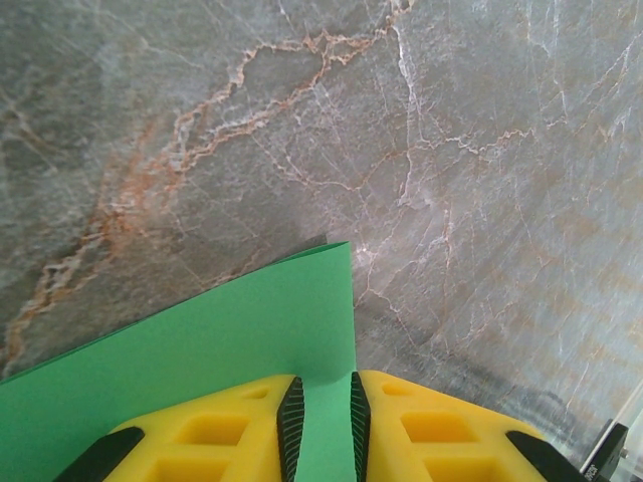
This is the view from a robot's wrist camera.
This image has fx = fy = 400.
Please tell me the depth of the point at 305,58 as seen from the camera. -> Close to 71 millimetres.
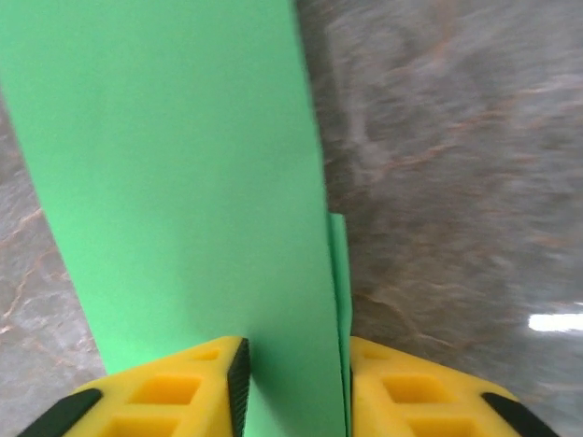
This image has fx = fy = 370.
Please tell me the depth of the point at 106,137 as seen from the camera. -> Close to 98 millimetres.
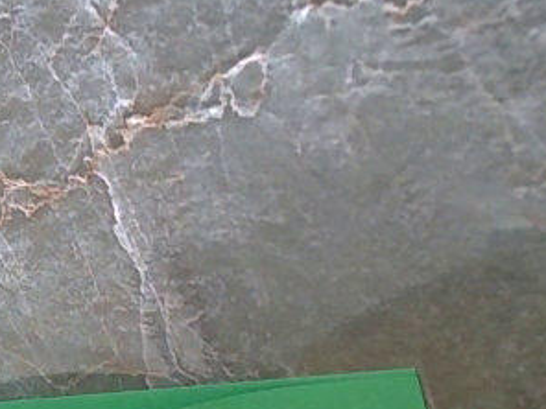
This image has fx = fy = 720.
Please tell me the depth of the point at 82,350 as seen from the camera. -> Close to 98 millimetres.
